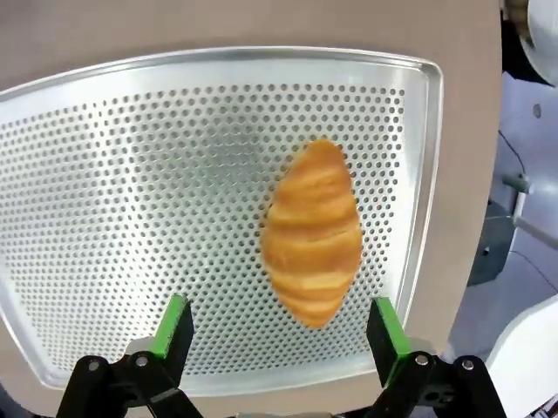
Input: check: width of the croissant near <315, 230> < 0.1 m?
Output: Yes
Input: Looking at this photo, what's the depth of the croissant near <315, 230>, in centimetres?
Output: 19.5 cm
